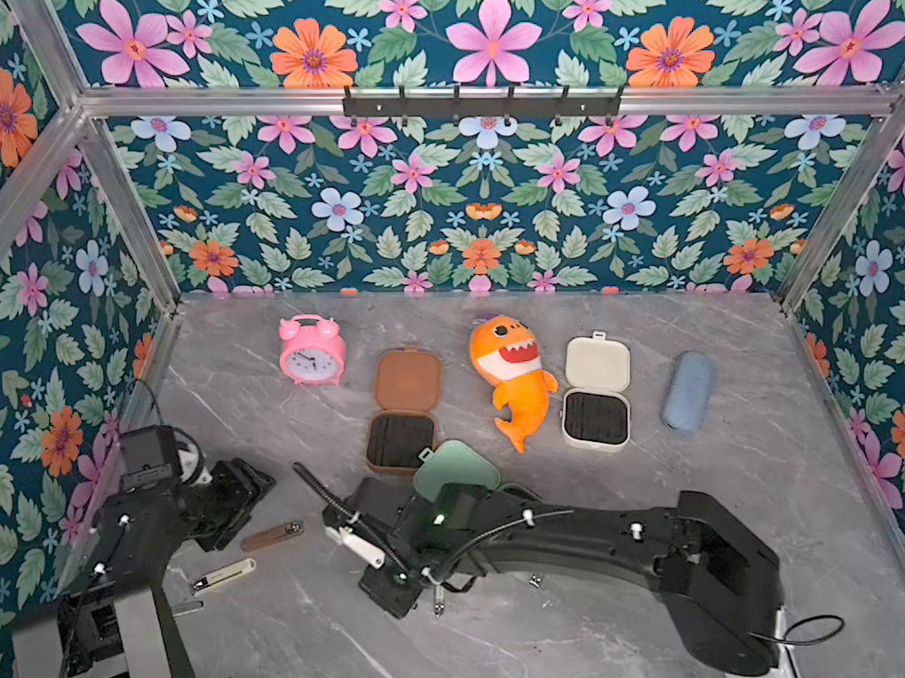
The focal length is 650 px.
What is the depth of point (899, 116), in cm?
95.7
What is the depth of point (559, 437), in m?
1.03
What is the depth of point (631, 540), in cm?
51.3
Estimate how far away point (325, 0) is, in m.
0.85
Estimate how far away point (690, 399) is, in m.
1.05
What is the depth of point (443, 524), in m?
0.61
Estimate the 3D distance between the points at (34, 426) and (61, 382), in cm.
8.7
